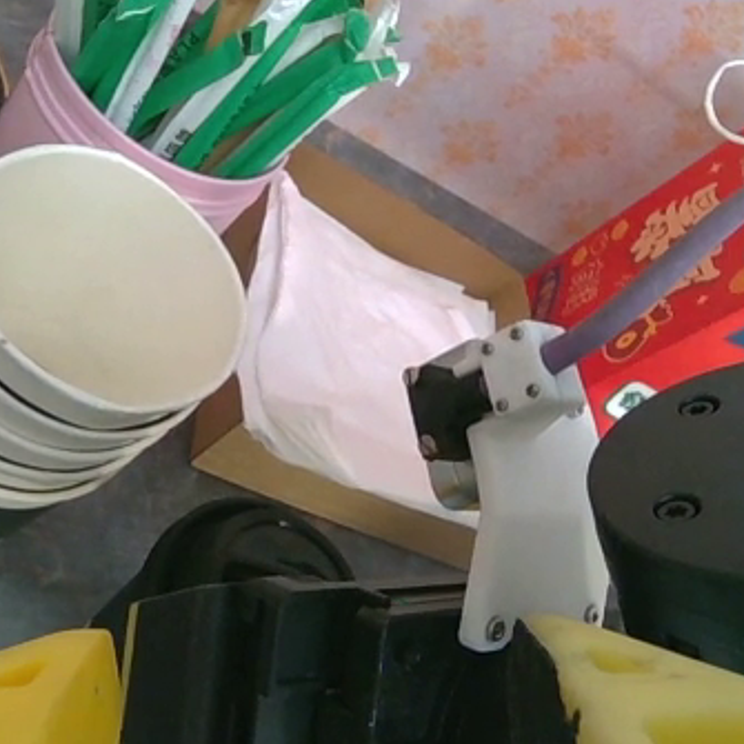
> Tell the distance of the fingers tips to the white paper cup at (101, 296).
A) 23.0 centimetres
B) 47.4 centimetres
A
